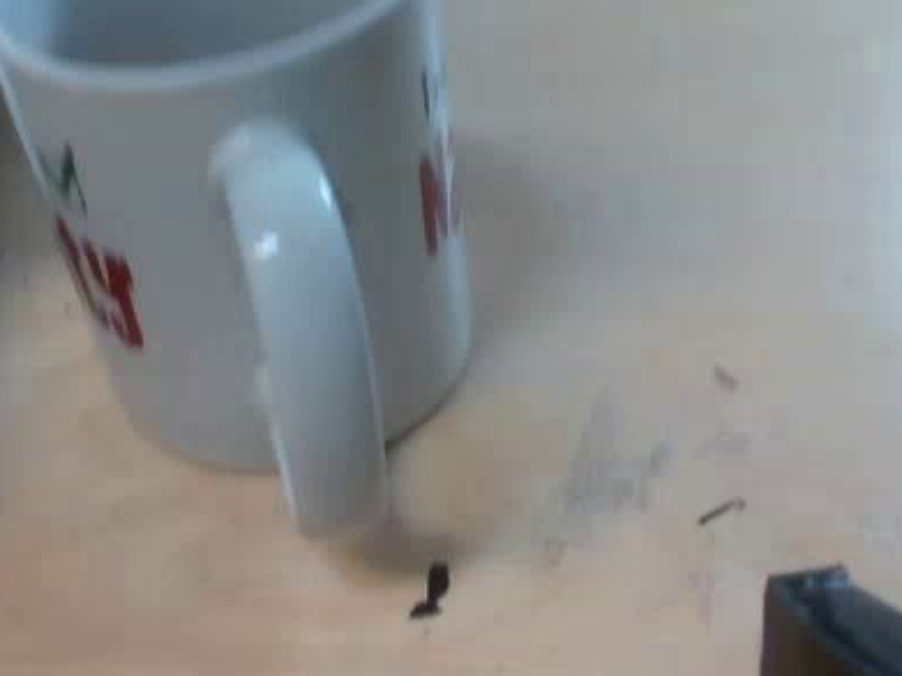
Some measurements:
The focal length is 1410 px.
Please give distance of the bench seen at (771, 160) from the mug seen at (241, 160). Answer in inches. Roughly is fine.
Roughly 7 inches
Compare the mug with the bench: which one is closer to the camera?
The mug
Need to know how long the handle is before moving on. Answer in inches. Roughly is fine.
Roughly 3 inches
